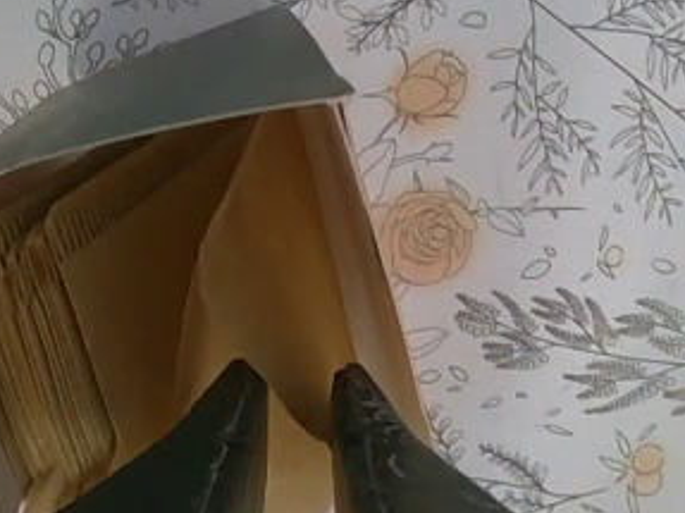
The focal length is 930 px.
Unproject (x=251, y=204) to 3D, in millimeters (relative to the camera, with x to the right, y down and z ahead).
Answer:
(-14, -8, 147)

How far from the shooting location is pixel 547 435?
0.276 metres

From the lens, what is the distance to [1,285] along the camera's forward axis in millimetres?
121

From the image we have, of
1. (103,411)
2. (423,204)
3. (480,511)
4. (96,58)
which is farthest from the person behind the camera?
(423,204)

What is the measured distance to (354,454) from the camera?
101mm

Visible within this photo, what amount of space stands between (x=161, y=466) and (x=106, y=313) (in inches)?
1.61

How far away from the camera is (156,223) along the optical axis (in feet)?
0.456

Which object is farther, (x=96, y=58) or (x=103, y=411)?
(x=96, y=58)

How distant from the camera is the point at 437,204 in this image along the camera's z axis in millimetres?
249

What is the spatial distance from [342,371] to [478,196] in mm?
127

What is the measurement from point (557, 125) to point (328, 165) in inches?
4.55

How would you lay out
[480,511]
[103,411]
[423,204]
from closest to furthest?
[480,511], [103,411], [423,204]

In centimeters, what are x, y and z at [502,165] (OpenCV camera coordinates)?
(4.3, -2.4, 25.1)

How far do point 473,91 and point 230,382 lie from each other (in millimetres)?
141

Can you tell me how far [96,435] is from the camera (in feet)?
0.444

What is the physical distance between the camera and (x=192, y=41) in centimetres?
21.8

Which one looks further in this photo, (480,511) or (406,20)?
(406,20)

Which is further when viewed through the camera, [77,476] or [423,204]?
[423,204]

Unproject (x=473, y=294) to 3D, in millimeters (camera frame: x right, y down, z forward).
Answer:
(36, 11, 259)

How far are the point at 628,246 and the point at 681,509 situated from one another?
3.57 inches

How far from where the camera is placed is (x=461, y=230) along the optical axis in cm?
25.3

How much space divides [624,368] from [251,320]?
16.6cm

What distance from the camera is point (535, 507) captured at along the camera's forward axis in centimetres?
28.2
